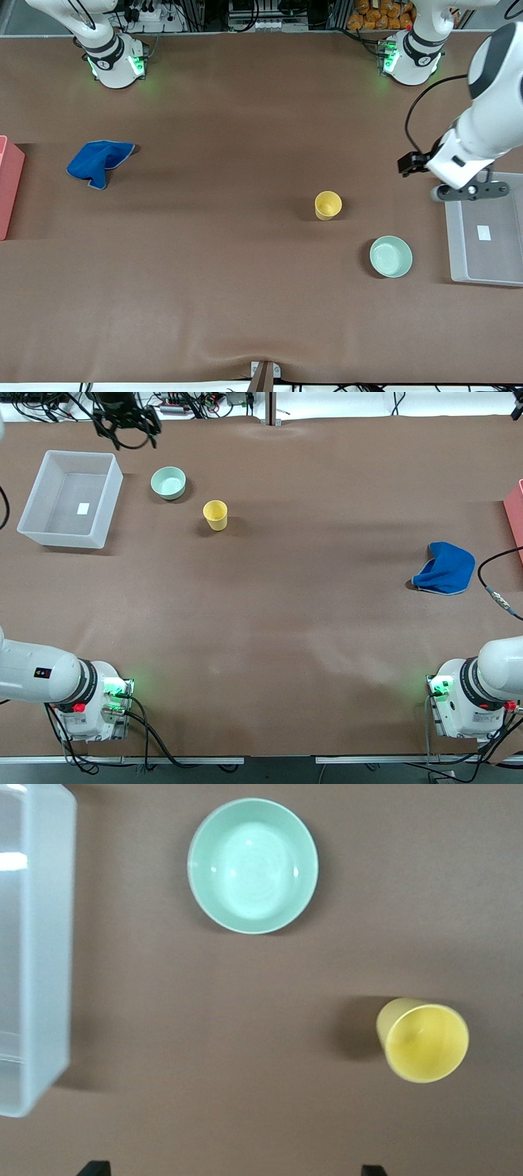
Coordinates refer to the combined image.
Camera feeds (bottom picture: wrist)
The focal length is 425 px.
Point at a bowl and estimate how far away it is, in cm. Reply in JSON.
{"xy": [252, 865], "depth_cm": 43.3}
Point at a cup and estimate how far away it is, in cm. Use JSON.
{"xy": [423, 1043], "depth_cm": 45.8}
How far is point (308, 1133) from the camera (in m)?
0.515
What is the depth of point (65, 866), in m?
0.421
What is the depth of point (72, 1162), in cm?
53.5
